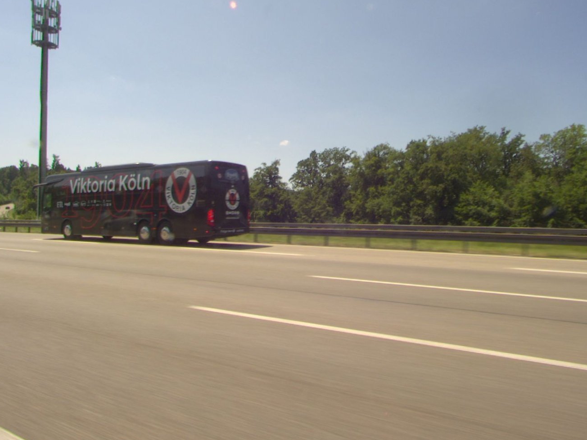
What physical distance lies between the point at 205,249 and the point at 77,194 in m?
9.65

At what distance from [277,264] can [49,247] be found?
11.9 m

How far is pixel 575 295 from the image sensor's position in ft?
26.1

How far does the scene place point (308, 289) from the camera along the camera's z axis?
337 inches

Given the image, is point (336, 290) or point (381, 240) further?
point (381, 240)

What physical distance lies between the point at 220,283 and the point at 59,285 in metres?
3.38

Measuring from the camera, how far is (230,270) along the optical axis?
37.8 ft

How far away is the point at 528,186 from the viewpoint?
234ft

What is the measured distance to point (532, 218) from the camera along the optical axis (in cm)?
6994

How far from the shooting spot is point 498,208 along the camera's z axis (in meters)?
73.9

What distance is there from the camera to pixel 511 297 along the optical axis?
7707mm

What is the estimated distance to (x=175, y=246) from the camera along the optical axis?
759 inches

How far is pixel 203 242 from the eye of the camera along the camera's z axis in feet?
71.0

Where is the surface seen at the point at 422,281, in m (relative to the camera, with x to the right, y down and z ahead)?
(2.77, 1.27, 9.49)

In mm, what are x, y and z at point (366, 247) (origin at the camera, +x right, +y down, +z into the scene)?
(3120, 1143, 18818)

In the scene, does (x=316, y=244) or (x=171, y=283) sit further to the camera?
(x=316, y=244)

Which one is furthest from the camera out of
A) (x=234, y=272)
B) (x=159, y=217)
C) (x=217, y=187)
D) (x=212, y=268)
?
(x=159, y=217)

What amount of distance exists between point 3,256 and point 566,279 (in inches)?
675

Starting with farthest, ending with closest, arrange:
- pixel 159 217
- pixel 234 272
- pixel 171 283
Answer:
pixel 159 217 > pixel 234 272 > pixel 171 283

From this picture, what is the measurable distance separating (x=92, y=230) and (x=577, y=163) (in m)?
81.6

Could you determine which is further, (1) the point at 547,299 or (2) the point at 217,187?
(2) the point at 217,187

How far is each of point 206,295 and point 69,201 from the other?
18.4 meters

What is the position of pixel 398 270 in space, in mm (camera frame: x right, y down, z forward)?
(2694, 1238, 11340)
